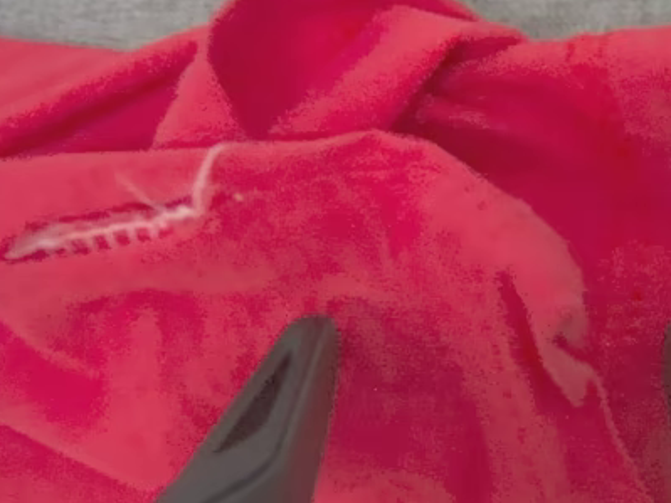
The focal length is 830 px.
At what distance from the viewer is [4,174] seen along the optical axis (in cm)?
13.6

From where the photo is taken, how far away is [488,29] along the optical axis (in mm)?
112

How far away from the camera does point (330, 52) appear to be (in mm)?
122

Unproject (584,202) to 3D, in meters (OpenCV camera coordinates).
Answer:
(0.035, -0.007, 0.112)

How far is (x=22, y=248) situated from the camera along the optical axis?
0.136 meters

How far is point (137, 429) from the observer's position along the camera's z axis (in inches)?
5.33

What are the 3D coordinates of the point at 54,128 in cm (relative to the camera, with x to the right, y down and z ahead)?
(-4.7, -2.1, 15.2)

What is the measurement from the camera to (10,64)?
16.3 centimetres

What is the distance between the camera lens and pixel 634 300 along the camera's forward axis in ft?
0.354

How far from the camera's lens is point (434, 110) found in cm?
11.8

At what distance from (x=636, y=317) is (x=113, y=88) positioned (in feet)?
0.301

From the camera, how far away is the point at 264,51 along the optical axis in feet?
0.398

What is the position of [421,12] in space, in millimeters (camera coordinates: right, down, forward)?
(12, -34, 117)
